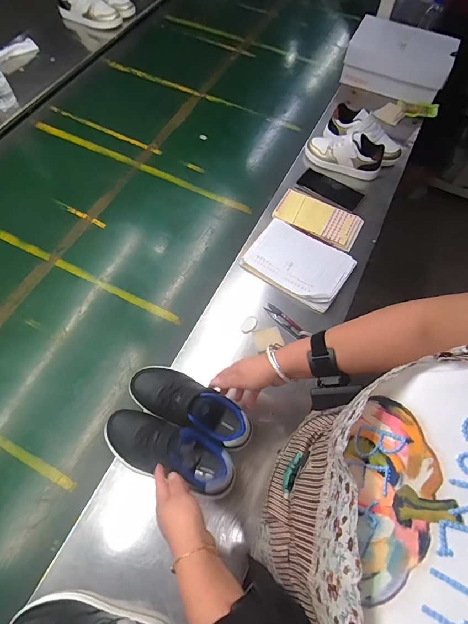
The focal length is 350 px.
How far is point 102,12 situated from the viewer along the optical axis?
117.8cm

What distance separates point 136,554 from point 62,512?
14.7 centimetres

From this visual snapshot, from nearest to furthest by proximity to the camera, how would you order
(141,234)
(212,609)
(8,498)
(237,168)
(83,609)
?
(212,609), (83,609), (8,498), (141,234), (237,168)

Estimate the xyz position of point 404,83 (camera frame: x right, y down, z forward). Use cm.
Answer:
(48.3, -64.9, 100.3)

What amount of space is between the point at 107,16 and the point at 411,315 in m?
1.412

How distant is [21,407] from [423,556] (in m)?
0.678

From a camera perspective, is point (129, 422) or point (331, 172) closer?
point (129, 422)

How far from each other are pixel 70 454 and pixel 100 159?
0.760 metres

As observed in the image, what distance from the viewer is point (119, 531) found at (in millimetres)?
545

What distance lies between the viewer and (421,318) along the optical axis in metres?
0.380

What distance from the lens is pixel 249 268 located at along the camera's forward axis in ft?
2.502

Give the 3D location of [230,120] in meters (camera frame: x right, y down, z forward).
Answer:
(-0.010, -0.560, 1.031)

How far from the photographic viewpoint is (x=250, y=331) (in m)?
0.705

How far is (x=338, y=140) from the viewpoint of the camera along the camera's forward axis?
2.875 feet

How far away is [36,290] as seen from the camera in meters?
0.763

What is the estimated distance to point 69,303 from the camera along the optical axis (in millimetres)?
758

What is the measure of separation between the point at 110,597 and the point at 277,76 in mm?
1368

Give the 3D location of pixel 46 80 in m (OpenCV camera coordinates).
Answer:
(-0.577, -0.710, 1.084)

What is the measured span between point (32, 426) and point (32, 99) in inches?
37.80

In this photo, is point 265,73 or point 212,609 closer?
point 212,609

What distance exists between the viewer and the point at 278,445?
0.657 metres

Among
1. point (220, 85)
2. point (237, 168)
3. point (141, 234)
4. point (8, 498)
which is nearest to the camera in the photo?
point (8, 498)

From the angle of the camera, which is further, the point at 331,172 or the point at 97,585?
the point at 331,172
